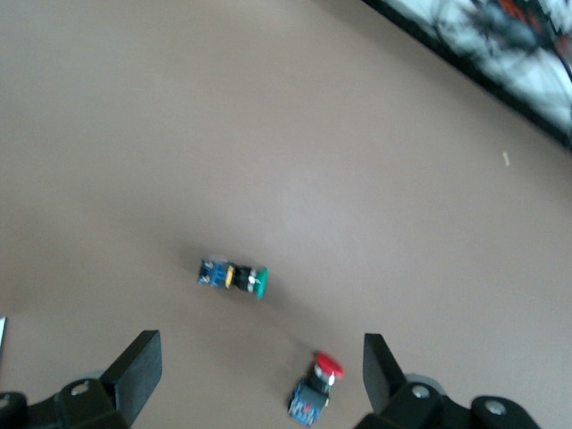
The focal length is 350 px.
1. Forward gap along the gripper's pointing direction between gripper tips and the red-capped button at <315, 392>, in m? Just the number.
0.221
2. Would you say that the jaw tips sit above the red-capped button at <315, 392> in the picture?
yes
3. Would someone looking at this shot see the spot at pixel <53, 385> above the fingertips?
no
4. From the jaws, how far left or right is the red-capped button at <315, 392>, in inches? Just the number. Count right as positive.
+1.7
